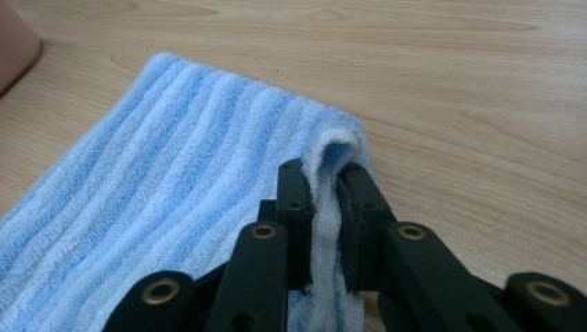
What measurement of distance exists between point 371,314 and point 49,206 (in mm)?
120

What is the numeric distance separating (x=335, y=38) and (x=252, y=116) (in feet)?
0.24

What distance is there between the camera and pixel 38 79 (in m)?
0.20

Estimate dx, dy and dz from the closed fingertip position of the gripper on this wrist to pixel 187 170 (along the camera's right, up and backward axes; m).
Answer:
(-0.049, 0.005, -0.003)

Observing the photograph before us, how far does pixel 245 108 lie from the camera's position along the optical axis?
0.12 metres

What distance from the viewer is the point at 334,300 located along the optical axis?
7.9 centimetres

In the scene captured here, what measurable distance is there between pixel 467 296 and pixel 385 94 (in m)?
0.10

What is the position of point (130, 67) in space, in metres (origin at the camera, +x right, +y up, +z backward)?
(-0.100, 0.061, -0.184)

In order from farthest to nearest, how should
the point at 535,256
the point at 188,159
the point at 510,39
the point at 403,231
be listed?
the point at 510,39 → the point at 188,159 → the point at 535,256 → the point at 403,231

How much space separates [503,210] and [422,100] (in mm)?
55

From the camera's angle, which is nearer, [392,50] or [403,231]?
[403,231]

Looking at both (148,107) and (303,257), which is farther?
(148,107)

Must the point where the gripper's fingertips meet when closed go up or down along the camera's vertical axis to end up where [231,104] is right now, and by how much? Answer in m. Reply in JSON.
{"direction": "up", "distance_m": 0.033}

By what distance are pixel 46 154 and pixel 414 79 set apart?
0.629 ft

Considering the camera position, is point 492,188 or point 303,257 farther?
point 492,188

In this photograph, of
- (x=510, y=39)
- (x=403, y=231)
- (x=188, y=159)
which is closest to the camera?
(x=403, y=231)

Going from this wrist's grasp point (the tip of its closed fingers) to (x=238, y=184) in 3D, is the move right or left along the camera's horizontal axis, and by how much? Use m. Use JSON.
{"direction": "left", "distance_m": 0.028}

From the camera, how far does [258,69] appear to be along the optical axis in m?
0.16

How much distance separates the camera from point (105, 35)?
0.21m

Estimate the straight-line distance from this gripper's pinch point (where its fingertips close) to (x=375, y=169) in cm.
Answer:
2.4

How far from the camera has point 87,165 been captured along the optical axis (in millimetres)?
122

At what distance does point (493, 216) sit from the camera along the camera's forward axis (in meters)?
0.10

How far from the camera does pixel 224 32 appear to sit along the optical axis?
0.601ft

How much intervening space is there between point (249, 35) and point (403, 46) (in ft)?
0.28

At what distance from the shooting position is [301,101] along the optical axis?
11.8 centimetres

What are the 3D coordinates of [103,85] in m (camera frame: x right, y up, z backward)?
(-0.115, 0.049, -0.181)

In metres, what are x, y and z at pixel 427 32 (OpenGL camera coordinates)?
(0.067, 0.067, -0.150)
